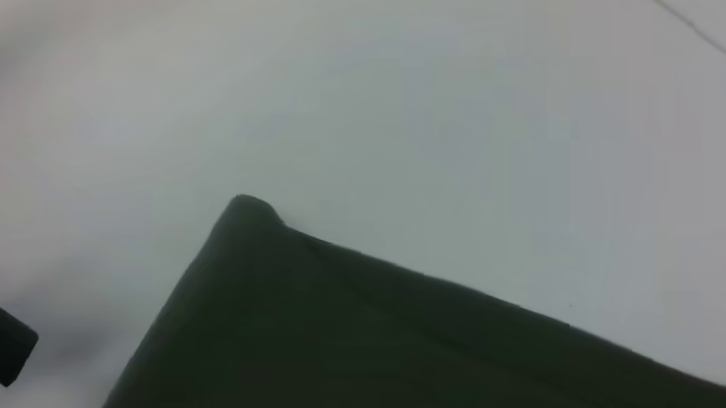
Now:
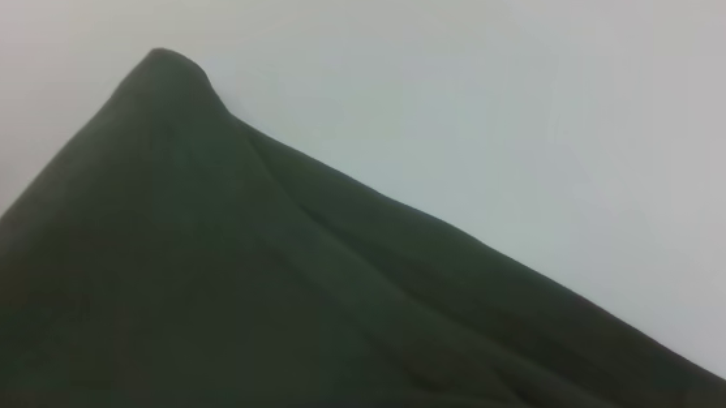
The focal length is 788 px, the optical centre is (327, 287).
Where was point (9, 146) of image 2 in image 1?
[143, 267]
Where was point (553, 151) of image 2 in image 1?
[546, 204]
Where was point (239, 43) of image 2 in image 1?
[293, 164]
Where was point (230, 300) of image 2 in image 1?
[309, 354]
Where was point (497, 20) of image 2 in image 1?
[489, 109]
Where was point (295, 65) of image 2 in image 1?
[337, 173]
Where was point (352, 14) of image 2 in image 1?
[375, 126]
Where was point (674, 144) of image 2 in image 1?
[647, 181]
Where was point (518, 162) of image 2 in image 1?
[518, 217]
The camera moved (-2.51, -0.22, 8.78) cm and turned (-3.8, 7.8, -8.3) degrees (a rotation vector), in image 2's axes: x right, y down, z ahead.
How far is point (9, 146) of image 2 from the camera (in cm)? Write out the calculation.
Match in image 1: (143, 267)
Lens distortion: small
With the camera's turn undone = (143, 267) rotated by (3.8, -7.8, 8.3) degrees = (34, 177)
Parallax in y = 177 − 146 = 31 px
Pixels from centre = 177 − 287 = -110 px
Depth = (focal length × move down − pixels from centre × move ahead) ÷ parallax = (788 × (-0.22) − (-110) × 8.78) ÷ 31 = (-173.36 − (-965.8)) ÷ 31 = 792.44 ÷ 31 = 25.6 cm
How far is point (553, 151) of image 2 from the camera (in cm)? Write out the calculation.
Match in image 1: (546, 204)
Lens distortion: small
With the camera's turn undone = (546, 204) rotated by (3.8, -7.8, 8.3) degrees = (449, 178)
Parallax in x = 449 − 553 = -104 px
Pixels from centre = 449 − 327 = 122 px
Depth = (focal length × move right − pixels from centre × move ahead) ÷ parallax = (788 × (-2.51) − 122 × 8.78) ÷ (-104) = (-1977.88 − 1071.16) ÷ (-104) = -3049.04 ÷ (-104) = 29.3 cm
